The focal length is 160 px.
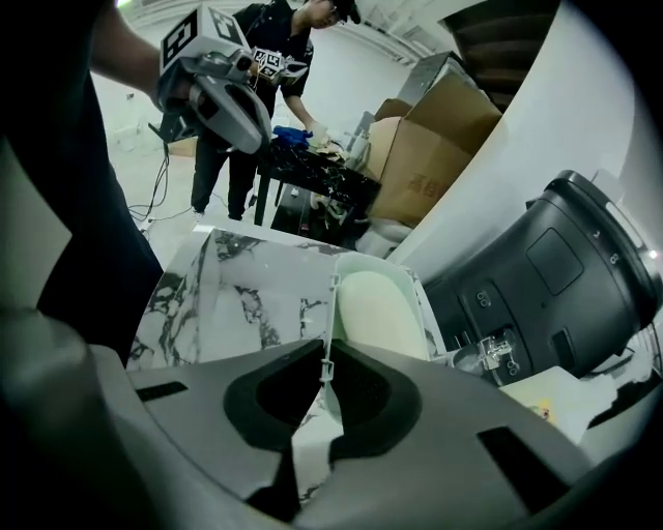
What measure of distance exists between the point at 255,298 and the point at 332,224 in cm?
94.4

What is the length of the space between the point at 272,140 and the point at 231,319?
606 millimetres

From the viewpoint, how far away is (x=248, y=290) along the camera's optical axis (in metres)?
0.330

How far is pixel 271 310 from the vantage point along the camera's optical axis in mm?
329

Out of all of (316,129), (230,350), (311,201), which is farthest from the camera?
(311,201)

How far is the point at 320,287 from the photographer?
0.347 m

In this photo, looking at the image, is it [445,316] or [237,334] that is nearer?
[237,334]

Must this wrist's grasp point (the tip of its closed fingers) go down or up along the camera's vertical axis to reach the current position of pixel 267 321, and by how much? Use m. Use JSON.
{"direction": "down", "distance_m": 0.073}

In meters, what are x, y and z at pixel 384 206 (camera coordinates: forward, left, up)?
(0.707, -0.253, 0.270)

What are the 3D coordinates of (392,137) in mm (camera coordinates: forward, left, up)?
(523, -248, 521)

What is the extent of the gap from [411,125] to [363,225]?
102.4cm

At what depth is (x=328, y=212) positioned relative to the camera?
1248 mm

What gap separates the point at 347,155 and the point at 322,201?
0.562 meters

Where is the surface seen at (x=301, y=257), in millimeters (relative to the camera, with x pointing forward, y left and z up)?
(264, 51, 9)

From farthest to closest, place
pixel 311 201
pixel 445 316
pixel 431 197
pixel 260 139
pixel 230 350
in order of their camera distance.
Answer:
pixel 311 201
pixel 431 197
pixel 445 316
pixel 230 350
pixel 260 139

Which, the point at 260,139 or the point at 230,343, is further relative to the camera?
the point at 230,343

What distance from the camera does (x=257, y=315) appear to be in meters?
0.306

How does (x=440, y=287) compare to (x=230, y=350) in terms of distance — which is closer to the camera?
(x=230, y=350)

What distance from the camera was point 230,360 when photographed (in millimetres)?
62

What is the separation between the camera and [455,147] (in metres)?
0.500

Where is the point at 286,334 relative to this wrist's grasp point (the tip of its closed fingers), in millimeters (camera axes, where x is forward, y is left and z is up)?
(204, 90, -101)

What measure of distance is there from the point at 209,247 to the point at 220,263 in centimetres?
6.5

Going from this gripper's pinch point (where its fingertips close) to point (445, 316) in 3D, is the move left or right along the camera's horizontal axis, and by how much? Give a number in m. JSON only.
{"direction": "right", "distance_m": 0.430}

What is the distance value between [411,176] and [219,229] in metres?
0.740

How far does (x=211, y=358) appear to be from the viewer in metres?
0.214

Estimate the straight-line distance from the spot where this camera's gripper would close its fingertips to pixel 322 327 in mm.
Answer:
269

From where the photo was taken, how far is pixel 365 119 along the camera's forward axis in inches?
83.76
